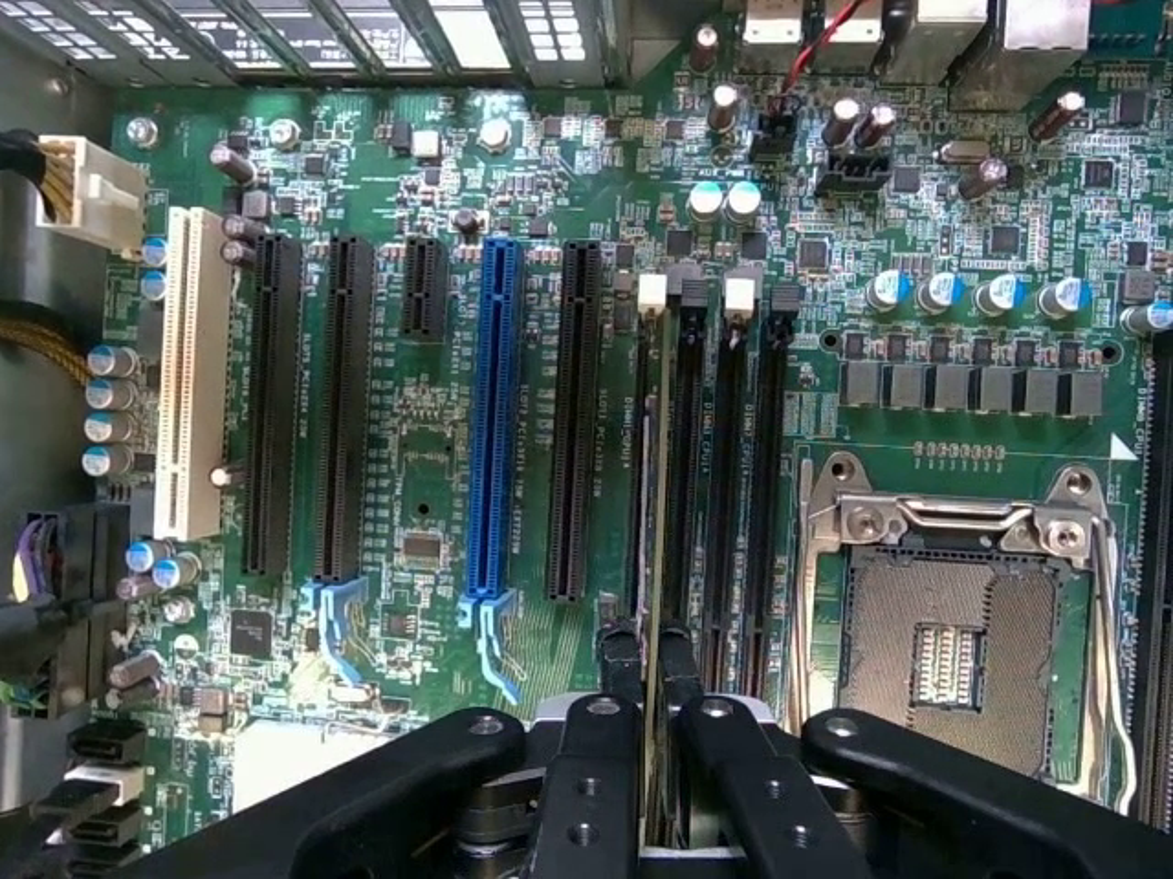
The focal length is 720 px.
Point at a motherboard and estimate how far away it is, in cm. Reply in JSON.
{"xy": [422, 456], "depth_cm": 19.3}
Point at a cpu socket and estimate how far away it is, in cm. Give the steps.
Pixel: (952, 643)
Edges: (794, 617), (1117, 635)
Size in the image = sqrt((1117 - 794)^2 + (635 - 617)^2) = 324 px
Real size: about 7.5 cm
Depth = focal length * real size / size in the image = 720 * 7.5 / 324 = 16.7 cm
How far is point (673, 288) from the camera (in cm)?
17.8
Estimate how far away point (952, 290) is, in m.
0.170
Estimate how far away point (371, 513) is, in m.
0.194
